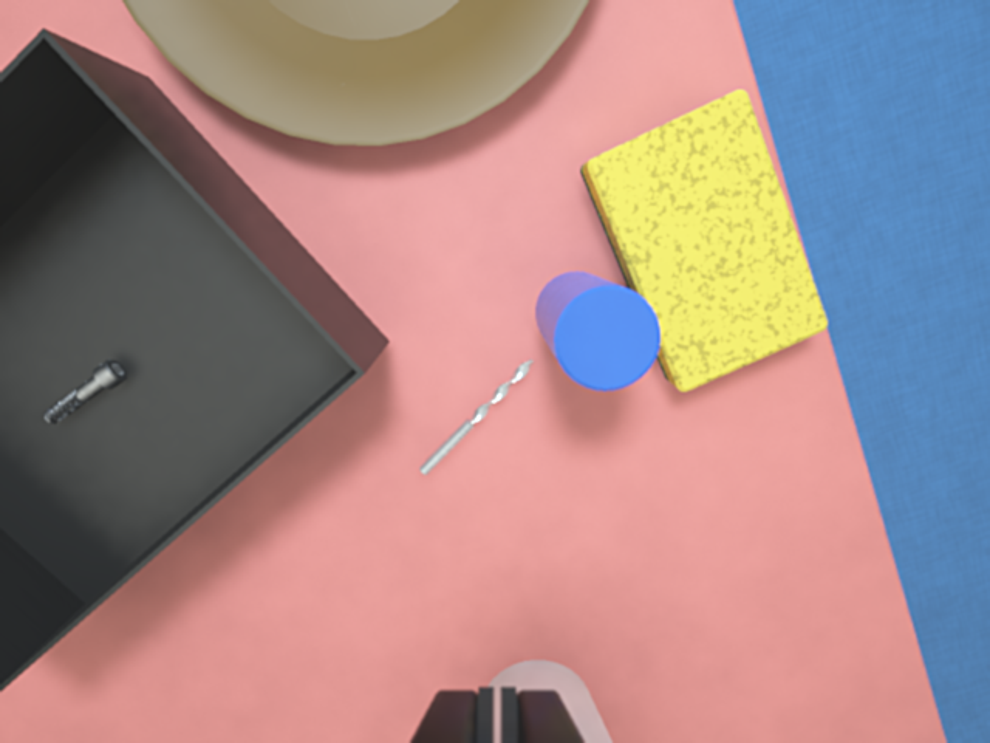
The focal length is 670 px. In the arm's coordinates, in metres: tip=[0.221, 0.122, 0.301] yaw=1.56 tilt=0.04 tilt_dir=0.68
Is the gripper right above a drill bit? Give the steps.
Drill bit: pixel (475, 418)
Where the gripper would land: (483, 378)
Gap right in the image ≈ -0.004 m
Gap up in the image ≈ -0.020 m
Image right, in the arm's axes = (cos(yaw), sin(yaw)) = (cos(1.56), sin(1.56)) = (0.011, 1.000)
Image up, in the arm's axes = (-sin(yaw), cos(yaw)) = (-1.000, 0.011)
Move = gap right × image right + gap up × image up = -0.004 × (0.011, 1.000) + (-0.020) × (-1.000, 0.011) = (0.020, -0.004) m
Target = tip + move = (0.221, 0.122) + (0.020, -0.004) = (0.241, 0.118) m
Distance to move = √(0.020² + (-0.004)²) = 0.02040 m
Lined up (within 0.02 m)? 0.02040 ≥ 0.02, so no
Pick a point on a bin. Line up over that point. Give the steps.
Bin: pixel (147, 311)
Where the gripper would land: (483, 378)
Gap right in the image ≈ -0.159 m
Gap up in the image ≈ 0.034 m
Image right, in the arm's axes = (cos(yaw), sin(yaw)) = (cos(1.56), sin(1.56)) = (0.011, 1.000)
Image up, in the arm's axes = (-sin(yaw), cos(yaw)) = (-1.000, 0.011)
Move = gap right × image right + gap up × image up = -0.159 × (0.011, 1.000) + 0.034 × (-1.000, 0.011) = (-0.036, -0.159) m
Target = tip + move = (0.221, 0.122) + (-0.036, -0.159) = (0.185, -0.037) m
Distance to move = √((-0.036)² + (-0.159)²) = 0.163 m
Lined up before the move (within 0.02 m)? 0.163 ≥ 0.02, so no
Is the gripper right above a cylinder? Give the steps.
Cylinder: pixel (597, 330)
Where the gripper would land: (483, 378)
Gap right in the image ≈ 0.042 m
Gap up in the image ≈ 0.036 m
Image right, in the arm's axes = (cos(yaw), sin(yaw)) = (cos(1.56), sin(1.56)) = (0.011, 1.000)
Image up, in the arm's axes = (-sin(yaw), cos(yaw)) = (-1.000, 0.011)
Move = gap right × image right + gap up × image up = 0.042 × (0.011, 1.000) + 0.036 × (-1.000, 0.011) = (-0.036, 0.042) m
Target = tip + move = (0.221, 0.122) + (-0.036, 0.042) = (0.185, 0.164) m
Distance to move = √((-0.036)² + 0.042²) = 0.055 m
Lined up (within 0.02 m)? 0.055 ≥ 0.02, so no
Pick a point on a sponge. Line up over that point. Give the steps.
Sponge: pixel (707, 240)
Where the gripper would land: (483, 378)
Gap right in the image ≈ 0.100 m
Gap up in the image ≈ 0.067 m
Image right, in the arm's axes = (cos(yaw), sin(yaw)) = (cos(1.56), sin(1.56)) = (0.011, 1.000)
Image up, in the arm's axes = (-sin(yaw), cos(yaw)) = (-1.000, 0.011)
Move = gap right × image right + gap up × image up = 0.100 × (0.011, 1.000) + 0.067 × (-1.000, 0.011) = (-0.066, 0.101) m
Target = tip + move = (0.221, 0.122) + (-0.066, 0.101) = (0.155, 0.223) m
Distance to move = √((-0.066)² + 0.101²) = 0.121 m
Lined up before the move (within 0.02 m)? 0.121 ≥ 0.02, so no
